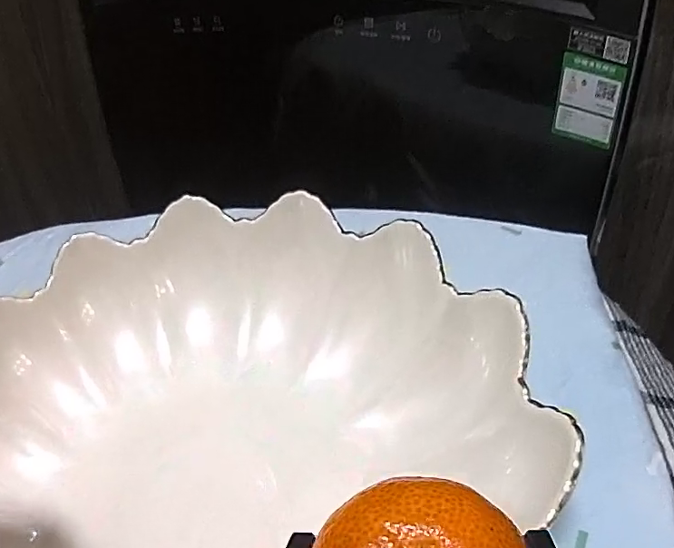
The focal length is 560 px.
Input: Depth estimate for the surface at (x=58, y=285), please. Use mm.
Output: 266 mm
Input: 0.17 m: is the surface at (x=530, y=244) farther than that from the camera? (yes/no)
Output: yes
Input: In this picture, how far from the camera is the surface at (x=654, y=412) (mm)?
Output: 235 mm
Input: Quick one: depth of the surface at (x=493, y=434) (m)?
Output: 0.187 m
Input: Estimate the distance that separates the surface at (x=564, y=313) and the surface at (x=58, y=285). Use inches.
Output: 10.4 in
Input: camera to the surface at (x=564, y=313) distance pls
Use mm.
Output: 279 mm
